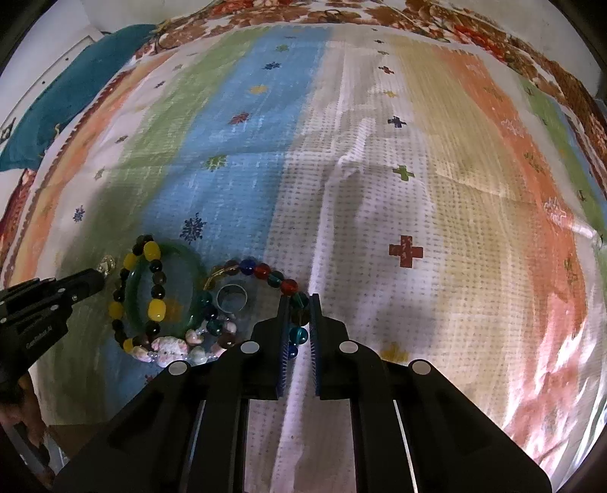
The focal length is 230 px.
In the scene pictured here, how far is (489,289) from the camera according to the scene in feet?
0.37

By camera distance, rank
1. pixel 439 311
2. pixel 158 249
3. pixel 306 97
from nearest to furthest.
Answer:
1. pixel 439 311
2. pixel 158 249
3. pixel 306 97

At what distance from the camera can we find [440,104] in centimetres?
17.9

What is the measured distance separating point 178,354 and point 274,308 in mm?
65

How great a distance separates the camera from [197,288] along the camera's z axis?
0.433ft

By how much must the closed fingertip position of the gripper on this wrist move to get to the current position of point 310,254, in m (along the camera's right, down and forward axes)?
(0.003, -0.033, 0.004)

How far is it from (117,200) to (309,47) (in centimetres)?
31.7

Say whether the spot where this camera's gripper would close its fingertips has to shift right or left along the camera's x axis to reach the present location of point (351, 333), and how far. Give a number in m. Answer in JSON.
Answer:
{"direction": "right", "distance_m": 0.024}

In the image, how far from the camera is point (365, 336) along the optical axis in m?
0.11

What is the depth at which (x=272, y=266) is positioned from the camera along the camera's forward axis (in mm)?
134

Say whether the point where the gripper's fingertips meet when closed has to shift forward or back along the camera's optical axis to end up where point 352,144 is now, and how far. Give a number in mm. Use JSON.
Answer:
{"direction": "forward", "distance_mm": 31}

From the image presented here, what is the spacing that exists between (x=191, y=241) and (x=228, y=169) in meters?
0.06

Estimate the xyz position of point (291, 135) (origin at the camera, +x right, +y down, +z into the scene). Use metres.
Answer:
(-0.009, -0.089, 0.171)

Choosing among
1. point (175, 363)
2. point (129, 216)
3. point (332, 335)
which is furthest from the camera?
point (129, 216)

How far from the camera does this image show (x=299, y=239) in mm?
138

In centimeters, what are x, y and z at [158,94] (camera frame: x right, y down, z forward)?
(-21.8, -23.1, 24.3)

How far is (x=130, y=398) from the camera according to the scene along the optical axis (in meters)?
0.11

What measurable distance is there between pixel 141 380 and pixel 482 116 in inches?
15.80

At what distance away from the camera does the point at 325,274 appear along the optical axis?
0.13 meters

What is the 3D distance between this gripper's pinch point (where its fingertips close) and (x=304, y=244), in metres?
0.04

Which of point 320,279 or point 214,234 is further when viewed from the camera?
point 214,234

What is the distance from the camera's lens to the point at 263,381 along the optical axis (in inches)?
2.52

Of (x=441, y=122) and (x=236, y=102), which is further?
(x=236, y=102)

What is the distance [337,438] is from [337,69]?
33.0 cm

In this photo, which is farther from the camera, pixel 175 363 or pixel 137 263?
pixel 137 263

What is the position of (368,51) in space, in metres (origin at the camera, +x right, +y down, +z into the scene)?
(0.091, -0.273, 0.230)

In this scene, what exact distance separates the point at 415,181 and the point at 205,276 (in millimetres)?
152
